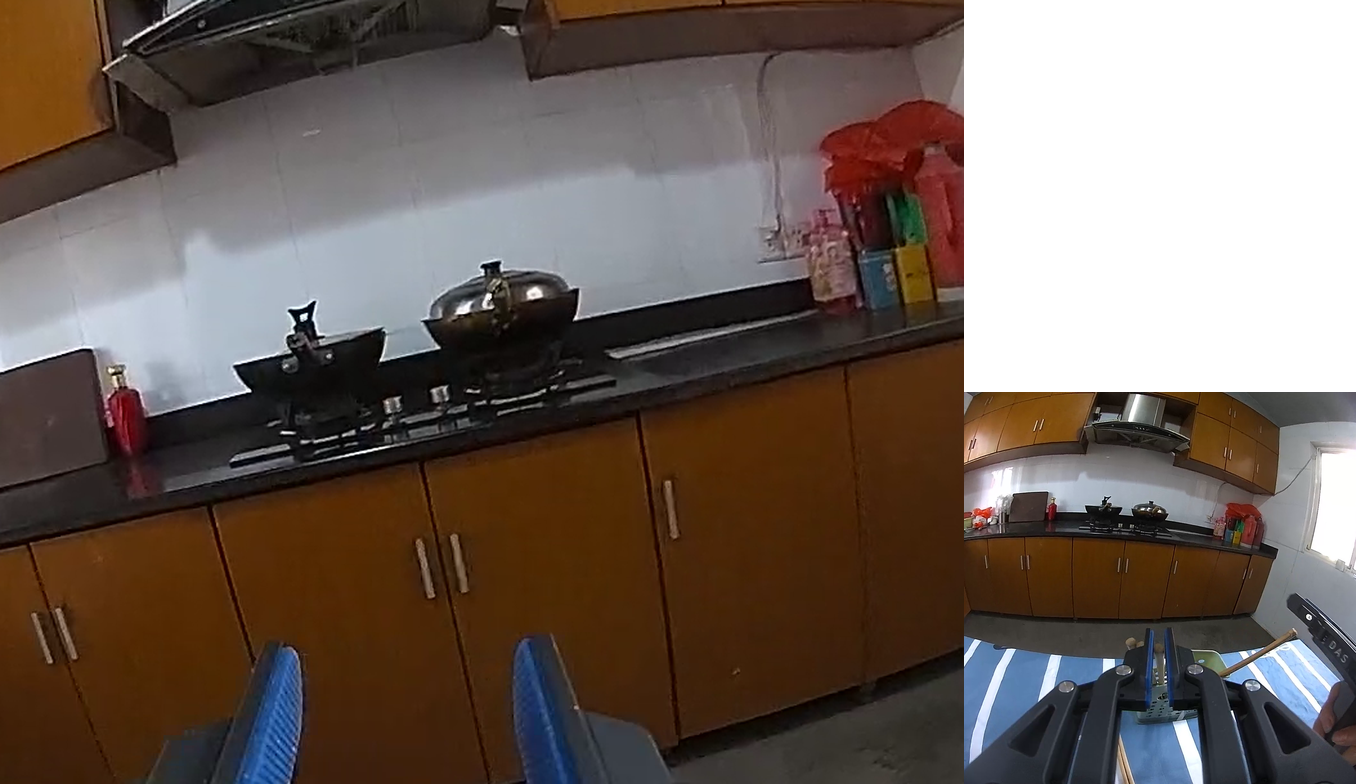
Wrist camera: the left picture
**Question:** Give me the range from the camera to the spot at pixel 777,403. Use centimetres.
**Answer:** 136.5 cm

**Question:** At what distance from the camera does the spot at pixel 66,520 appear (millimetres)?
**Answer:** 1305 mm

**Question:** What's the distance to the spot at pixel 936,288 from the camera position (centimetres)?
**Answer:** 165.4 cm

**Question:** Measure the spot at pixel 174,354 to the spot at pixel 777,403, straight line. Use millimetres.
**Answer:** 1374 mm

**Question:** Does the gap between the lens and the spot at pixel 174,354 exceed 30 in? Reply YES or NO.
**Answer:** YES

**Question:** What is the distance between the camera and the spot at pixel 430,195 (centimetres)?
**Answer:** 185.7 cm

